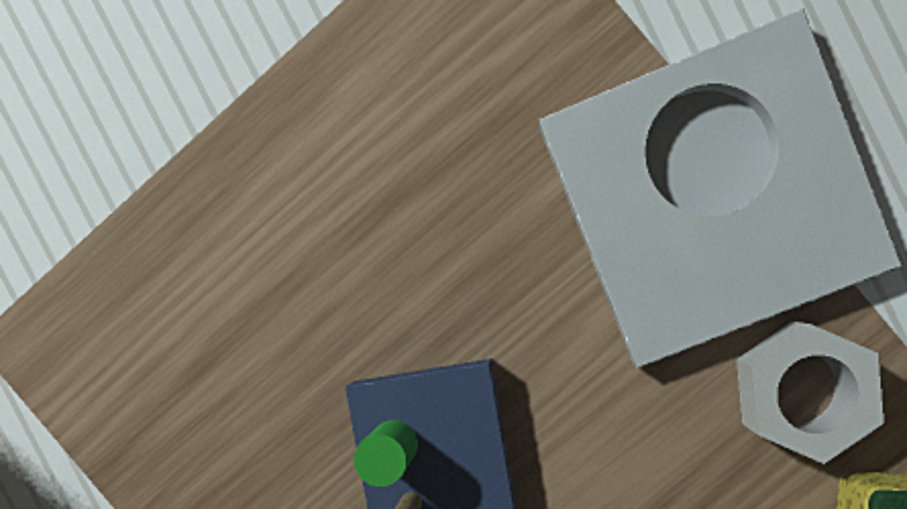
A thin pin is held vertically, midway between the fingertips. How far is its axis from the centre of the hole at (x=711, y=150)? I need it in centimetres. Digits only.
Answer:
13.3
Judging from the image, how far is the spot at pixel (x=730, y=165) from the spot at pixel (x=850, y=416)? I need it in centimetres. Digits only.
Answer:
8.9
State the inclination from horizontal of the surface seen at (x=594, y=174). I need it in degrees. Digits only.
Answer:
0
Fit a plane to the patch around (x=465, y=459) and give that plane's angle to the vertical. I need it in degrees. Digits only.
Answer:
90
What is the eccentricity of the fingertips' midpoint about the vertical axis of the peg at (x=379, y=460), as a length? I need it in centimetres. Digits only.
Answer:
1.9
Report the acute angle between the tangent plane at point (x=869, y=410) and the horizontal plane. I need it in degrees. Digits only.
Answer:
1
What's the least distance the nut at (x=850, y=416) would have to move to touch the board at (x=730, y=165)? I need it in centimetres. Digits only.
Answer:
0.6
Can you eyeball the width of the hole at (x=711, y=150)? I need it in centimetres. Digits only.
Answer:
4.2
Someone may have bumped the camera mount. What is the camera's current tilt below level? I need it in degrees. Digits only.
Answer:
84
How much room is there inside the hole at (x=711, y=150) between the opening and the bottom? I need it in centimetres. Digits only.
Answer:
1.0
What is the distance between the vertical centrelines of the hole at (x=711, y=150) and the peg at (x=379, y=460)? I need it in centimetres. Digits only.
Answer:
14.1
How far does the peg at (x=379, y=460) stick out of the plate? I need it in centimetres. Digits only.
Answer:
2.6
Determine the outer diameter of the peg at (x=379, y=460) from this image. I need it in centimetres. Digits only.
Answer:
1.6
